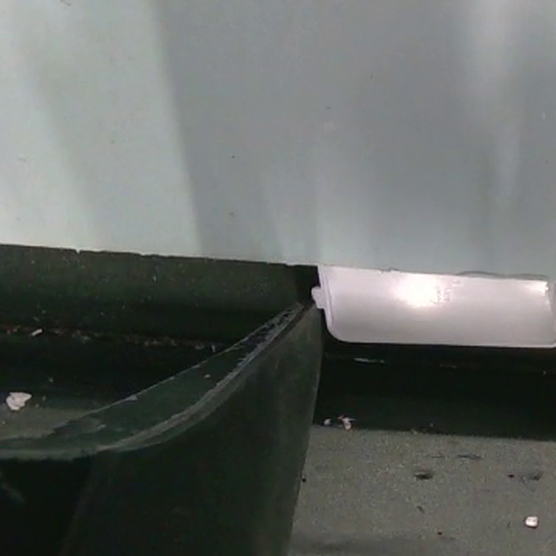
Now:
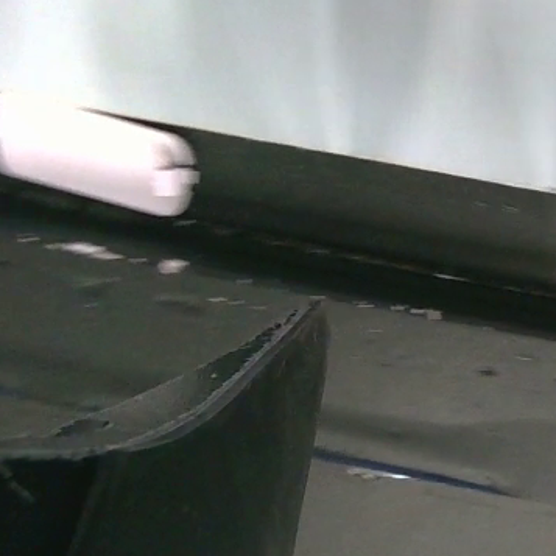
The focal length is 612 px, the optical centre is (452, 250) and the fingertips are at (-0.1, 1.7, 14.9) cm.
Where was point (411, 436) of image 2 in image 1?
[349, 547]
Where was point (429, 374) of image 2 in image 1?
[359, 484]
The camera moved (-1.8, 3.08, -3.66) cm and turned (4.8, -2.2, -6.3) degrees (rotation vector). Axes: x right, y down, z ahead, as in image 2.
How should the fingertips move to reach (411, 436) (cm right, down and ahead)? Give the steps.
Match in image 1: (349, 547)
Lens distortion: small
Corrected for the turn = (349, 547) rotated by (-4.8, 2.2, 6.3) degrees = (333, 598)
Disparity in y = 598 - 436 = 162 px
Pixels from centre = 598 - 250 = 348 px
Depth = (focal length × move down - pixels from centre × move ahead) / disparity = (612 × 3.08 - 348 × (-3.66)) / 162 = (1884.96 - (-1273.68)) / 162 = 3158.64 / 162 = 19.5 cm
Right of the camera = (x - centre x) × depth / focal length = (411 - 452) × 19.5 / 612 = -1.3 cm
Down from the camera = (y - centre y) × depth / focal length = (436 - 250) × 19.5 / 612 = 5.9 cm
From the fingertips = (right, down, depth) - fingertips = (-1.3, 5.9, 19.5) - (-0.1, 1.7, 14.9) = (-1.2, 4.2, 4.6) cm
Would closing now pinch that exact spot? no
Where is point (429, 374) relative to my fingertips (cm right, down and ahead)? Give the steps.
Match in image 1: (359, 484)
Lens distortion: small
Corrected for the turn = (359, 484) rotated by (-4.8, 2.2, 6.3) degrees = (351, 532)
Disparity in y = 532 - 374 = 158 px
Pixels from centre = 532 - 250 = 282 px
Depth = (focal length × move down - pixels from centre × move ahead) / disparity = (612 × 3.08 - 282 × (-3.66)) / 158 = (1884.96 - (-1032.12)) / 158 = 2917.08 / 158 = 18.5 cm
Right of the camera = (x - centre x) × depth / focal length = (429 - 452) × 18.5 / 612 = -0.7 cm
Down from the camera = (y - centre y) × depth / focal length = (374 - 250) × 18.5 / 612 = 3.7 cm
From the fingertips = (right, down, depth) - fingertips = (-0.7, 3.7, 18.5) - (-0.1, 1.7, 14.9) = (-0.6, 2.0, 3.6) cm
Would closing now pinch that exact spot? no
